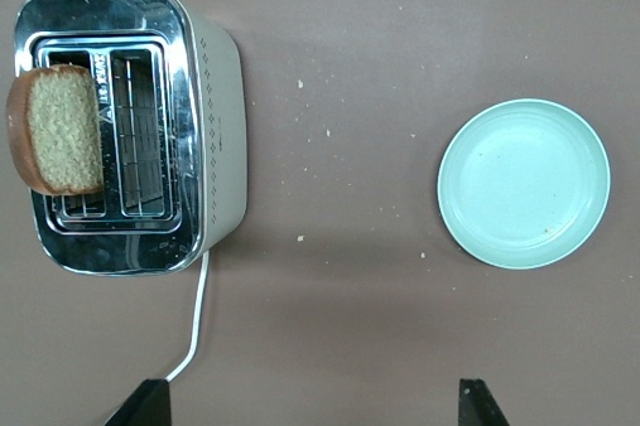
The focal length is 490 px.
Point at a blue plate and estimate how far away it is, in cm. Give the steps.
Pixel: (524, 174)
Edges: (438, 183), (610, 183)
Size in the image = 610 - 438 = 172 px
Real size ≈ 19.7 cm
Depth = focal length · real size / size in the image = 490 · 19.7 / 172 = 56.1 cm
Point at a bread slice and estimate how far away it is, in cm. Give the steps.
Pixel: (53, 120)
Edges: (49, 68), (58, 195)
Size in the image = √((58 - 49)² + (195 - 68)²) = 127 px
Real size ≈ 9.9 cm
Depth = focal length · real size / size in the image = 490 · 9.9 / 127 = 38.2 cm
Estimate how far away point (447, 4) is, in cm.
55.3
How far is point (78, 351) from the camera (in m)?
0.632
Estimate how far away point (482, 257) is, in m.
0.581
